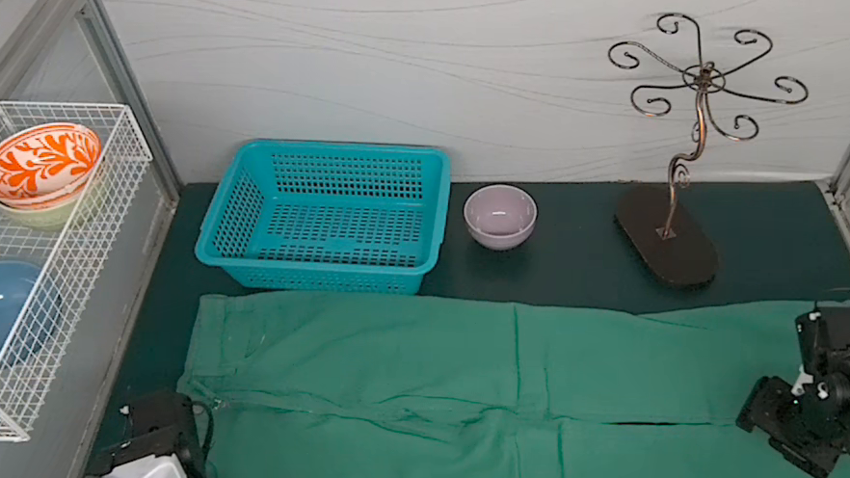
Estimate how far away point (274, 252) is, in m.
1.14
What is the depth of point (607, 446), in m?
0.93
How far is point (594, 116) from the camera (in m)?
1.16
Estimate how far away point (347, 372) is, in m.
0.99
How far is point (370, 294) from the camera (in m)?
1.07
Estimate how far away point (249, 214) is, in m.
1.14
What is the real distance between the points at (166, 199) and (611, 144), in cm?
78.2
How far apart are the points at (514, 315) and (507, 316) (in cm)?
1.0
